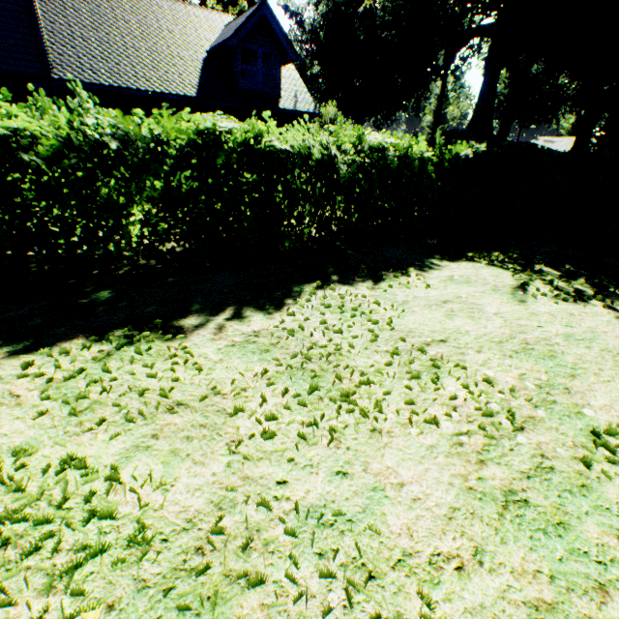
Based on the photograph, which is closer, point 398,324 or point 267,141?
point 398,324

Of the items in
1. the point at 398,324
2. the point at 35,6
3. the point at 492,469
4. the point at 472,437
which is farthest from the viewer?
the point at 35,6

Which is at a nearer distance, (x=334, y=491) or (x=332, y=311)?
(x=334, y=491)

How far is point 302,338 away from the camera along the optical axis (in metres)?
3.81

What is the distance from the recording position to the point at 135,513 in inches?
80.1

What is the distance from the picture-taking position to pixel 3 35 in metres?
9.29

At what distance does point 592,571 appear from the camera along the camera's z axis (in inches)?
70.4

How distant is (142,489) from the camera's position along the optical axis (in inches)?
85.4

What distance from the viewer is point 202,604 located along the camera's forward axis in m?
1.62

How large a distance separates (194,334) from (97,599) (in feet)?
8.00

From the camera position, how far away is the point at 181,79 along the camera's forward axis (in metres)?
12.4

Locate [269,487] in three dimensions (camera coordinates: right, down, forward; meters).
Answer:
(-0.29, 1.30, 2.26)

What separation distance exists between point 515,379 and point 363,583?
2508 millimetres

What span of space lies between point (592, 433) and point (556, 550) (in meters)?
1.32

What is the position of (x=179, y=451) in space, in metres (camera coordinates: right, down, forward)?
(-1.03, 1.12, 2.46)

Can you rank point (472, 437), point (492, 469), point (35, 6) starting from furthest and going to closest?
point (35, 6) > point (472, 437) > point (492, 469)

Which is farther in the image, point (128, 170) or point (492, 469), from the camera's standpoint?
point (128, 170)

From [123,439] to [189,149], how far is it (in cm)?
427

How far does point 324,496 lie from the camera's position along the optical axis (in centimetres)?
220

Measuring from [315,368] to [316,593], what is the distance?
1.94m

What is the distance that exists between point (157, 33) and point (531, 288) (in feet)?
56.1

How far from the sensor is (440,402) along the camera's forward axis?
287cm

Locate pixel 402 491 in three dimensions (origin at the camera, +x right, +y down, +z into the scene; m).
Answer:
(0.65, 1.27, 2.16)
